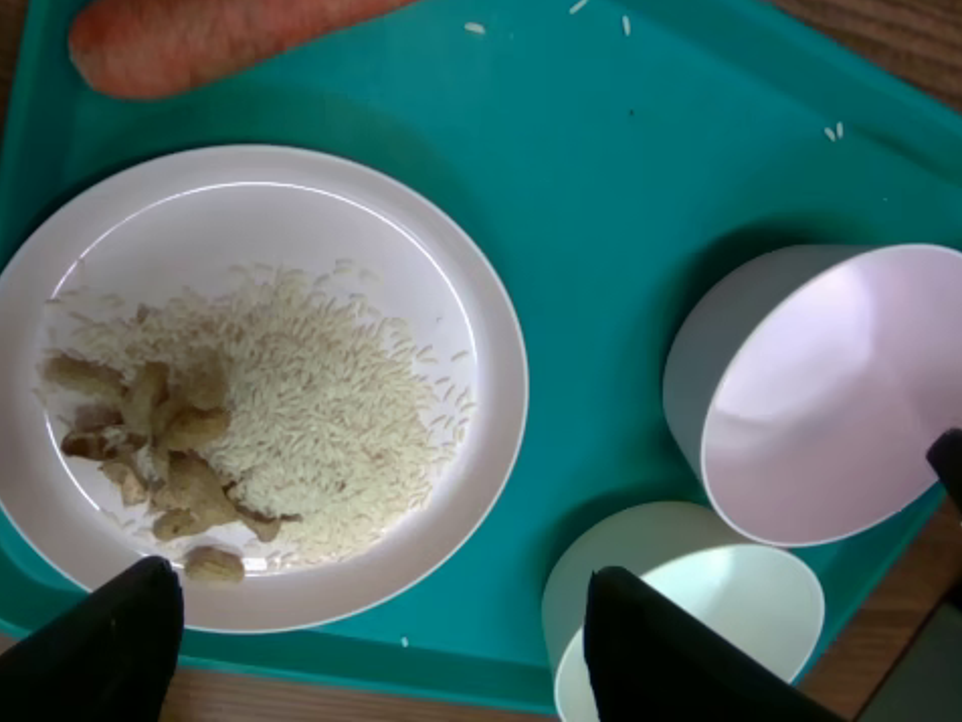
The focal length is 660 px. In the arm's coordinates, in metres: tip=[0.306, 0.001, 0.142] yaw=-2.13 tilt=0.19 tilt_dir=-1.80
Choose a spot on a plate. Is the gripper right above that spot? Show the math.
Plate: pixel (211, 217)
Where the gripper would land: (310, 299)
Offset right in the image: about -0.031 m
Offset up in the image: about 0.028 m
Image right, in the arm's axes = (cos(yaw), sin(yaw)) = (cos(-2.13), sin(-2.13)) = (-0.531, -0.848)
Image up, in the arm's axes = (-sin(yaw), cos(yaw)) = (0.848, -0.531)
Move = offset right * image right + offset up * image up = -0.031 * (-0.531, -0.848) + 0.028 * (0.848, -0.531) = (0.040, 0.011) m
New position = tip + move = (0.306, 0.001) + (0.040, 0.011) = (0.346, 0.012) m
Distance to move = sqrt(0.040^2 + 0.011^2) = 0.041 m
Lined up (within 0.02 m)? 0.041 >= 0.02, so no
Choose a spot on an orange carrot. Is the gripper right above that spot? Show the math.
Orange carrot: pixel (156, 43)
Where the gripper would land: (310, 299)
Offset right in the image: about -0.039 m
Offset up in the image: about 0.077 m
Image right, in the arm's axes = (cos(yaw), sin(yaw)) = (cos(-2.13), sin(-2.13)) = (-0.531, -0.848)
Image up, in the arm's axes = (-sin(yaw), cos(yaw)) = (0.848, -0.531)
Move = offset right * image right + offset up * image up = -0.039 * (-0.531, -0.848) + 0.077 * (0.848, -0.531) = (0.086, -0.008) m
New position = tip + move = (0.306, 0.001) + (0.086, -0.008) = (0.392, -0.007) m
Distance to move = sqrt(0.086^2 + (-0.008)^2) = 0.086 m
Lined up (within 0.02 m)? 0.086 >= 0.02, so no
